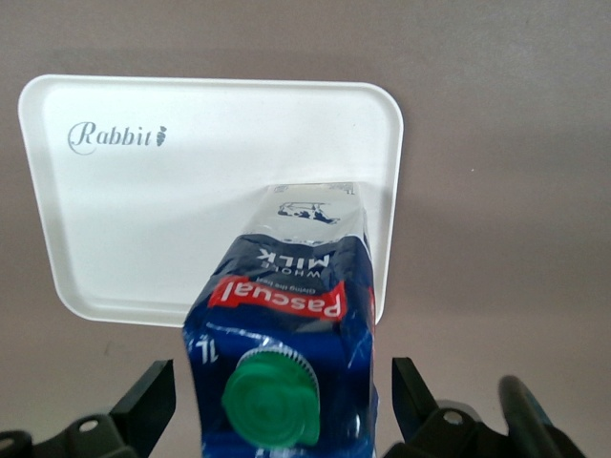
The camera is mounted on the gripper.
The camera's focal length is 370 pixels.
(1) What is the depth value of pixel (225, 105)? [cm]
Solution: 29
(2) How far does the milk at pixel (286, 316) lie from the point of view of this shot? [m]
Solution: 0.13
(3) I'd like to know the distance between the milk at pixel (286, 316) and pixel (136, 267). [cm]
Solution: 26
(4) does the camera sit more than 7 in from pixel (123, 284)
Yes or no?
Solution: yes
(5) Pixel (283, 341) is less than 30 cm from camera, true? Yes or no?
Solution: yes
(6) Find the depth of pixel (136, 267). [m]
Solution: 0.34
